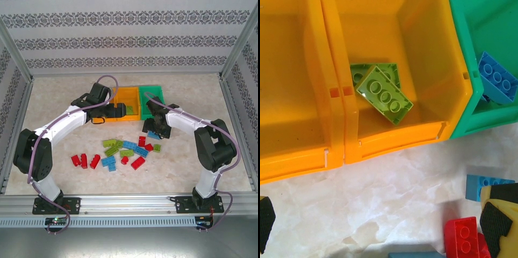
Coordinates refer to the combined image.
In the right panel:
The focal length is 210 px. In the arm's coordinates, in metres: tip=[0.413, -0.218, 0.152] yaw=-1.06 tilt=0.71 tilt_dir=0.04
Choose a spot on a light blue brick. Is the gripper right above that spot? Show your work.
Light blue brick: at (499, 77)
Spot straight below the gripper: (328, 184)
Offset right in the image ≈ 0.188 m
Offset up in the image ≈ 0.124 m
Image right, in the arm's axes = (cos(yaw), sin(yaw)) = (cos(-1.06), sin(-1.06)) = (0.489, -0.872)
Image up, in the arm's axes = (-sin(yaw), cos(yaw)) = (0.872, 0.489)
Move = offset right * image right + offset up * image up = 0.188 * (0.489, -0.872) + 0.124 * (0.872, 0.489) = (0.200, -0.103) m
Target = tip + move = (0.413, -0.218) + (0.200, -0.103) = (0.613, -0.321) m
Distance to move = sqrt(0.200^2 + (-0.103)^2) = 0.225 m
Lined up (within 0.02 m)? 0.225 >= 0.02, so no
